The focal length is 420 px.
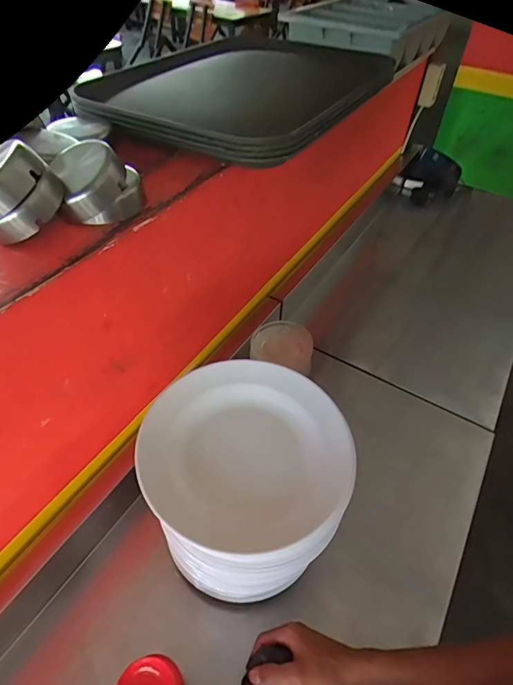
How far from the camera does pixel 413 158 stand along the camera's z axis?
1.454 metres

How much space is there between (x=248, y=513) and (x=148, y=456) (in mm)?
117

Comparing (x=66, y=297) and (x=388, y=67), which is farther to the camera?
(x=388, y=67)

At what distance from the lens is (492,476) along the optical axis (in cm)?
155.7

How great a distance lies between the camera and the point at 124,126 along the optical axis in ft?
2.047

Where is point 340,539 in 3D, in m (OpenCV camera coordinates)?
(0.131, 0.306, 0.652)

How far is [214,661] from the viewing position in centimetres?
56.1

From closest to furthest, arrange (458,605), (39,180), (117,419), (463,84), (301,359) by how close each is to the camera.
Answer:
(39,180), (117,419), (301,359), (458,605), (463,84)

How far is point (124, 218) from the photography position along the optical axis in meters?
0.504

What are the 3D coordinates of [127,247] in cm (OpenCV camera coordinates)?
(-14.7, -10.9, 47.9)

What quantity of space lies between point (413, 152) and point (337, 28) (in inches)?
27.48

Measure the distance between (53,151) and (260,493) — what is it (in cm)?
47.3

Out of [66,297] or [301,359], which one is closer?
[66,297]

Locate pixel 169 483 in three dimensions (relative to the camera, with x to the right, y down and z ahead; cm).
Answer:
(-8.7, 14.0, 41.8)

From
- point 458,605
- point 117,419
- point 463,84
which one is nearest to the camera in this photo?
point 117,419

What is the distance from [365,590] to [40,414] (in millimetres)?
521

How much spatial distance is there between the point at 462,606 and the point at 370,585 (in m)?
1.023

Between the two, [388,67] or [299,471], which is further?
[388,67]

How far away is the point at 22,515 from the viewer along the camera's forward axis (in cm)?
51.6

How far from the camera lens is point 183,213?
54.9 cm

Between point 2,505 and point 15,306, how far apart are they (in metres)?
0.251

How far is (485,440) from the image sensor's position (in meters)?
0.793

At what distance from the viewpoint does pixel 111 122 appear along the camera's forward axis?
0.629 meters
